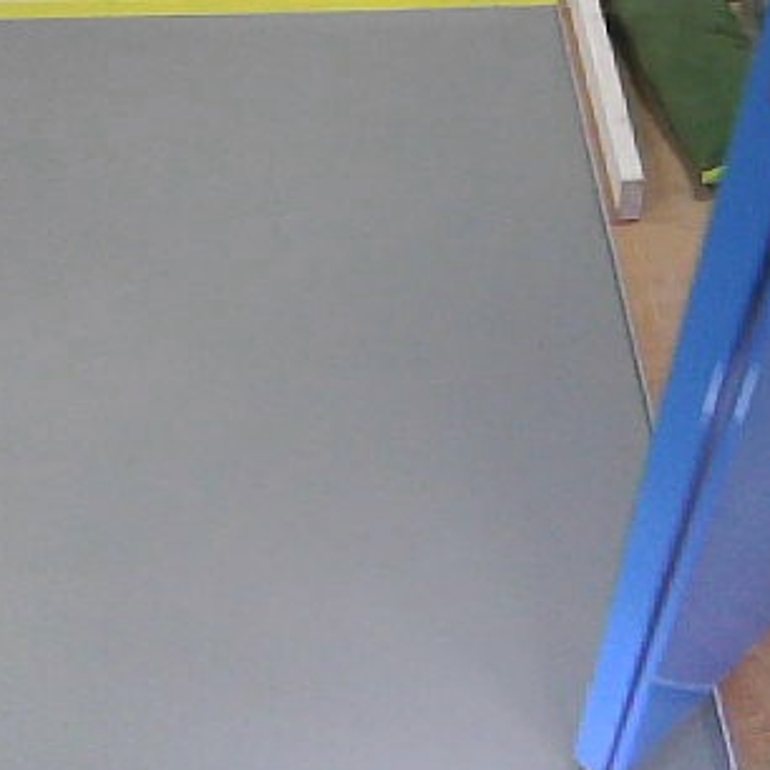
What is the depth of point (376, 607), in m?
1.411
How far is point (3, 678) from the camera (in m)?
1.384
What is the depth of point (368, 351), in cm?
165.0
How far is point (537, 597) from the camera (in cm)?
141.8
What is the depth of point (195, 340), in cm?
167.0
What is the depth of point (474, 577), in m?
1.440
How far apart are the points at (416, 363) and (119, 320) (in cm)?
41.1
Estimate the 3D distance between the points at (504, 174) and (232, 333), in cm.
48.6
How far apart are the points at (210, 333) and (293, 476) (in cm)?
26.7
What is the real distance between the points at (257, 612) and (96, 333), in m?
0.492
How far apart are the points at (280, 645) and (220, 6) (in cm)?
121.3
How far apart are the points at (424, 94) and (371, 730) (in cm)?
104.9
